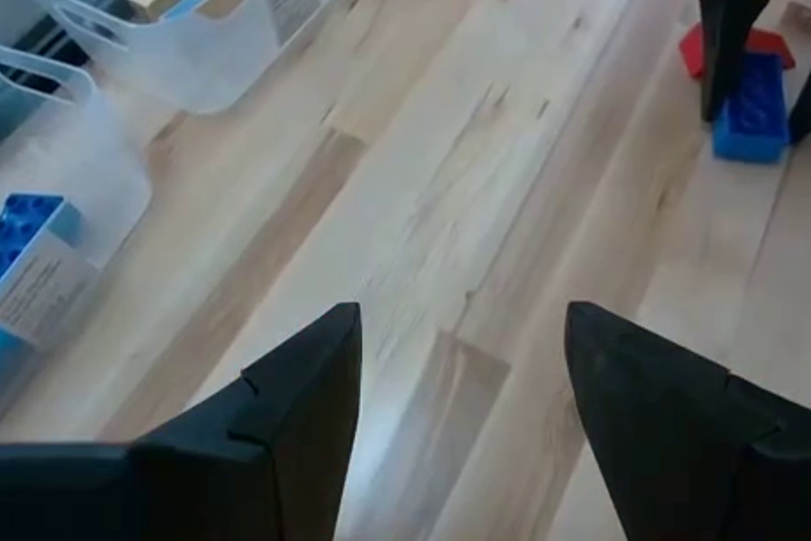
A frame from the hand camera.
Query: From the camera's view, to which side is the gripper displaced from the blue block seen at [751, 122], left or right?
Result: left
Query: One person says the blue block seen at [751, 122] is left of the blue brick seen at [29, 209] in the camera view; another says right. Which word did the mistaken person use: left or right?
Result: left
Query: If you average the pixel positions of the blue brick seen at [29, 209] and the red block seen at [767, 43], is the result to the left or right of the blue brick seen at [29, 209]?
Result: right
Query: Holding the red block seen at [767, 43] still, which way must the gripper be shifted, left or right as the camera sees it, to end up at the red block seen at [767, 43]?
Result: right
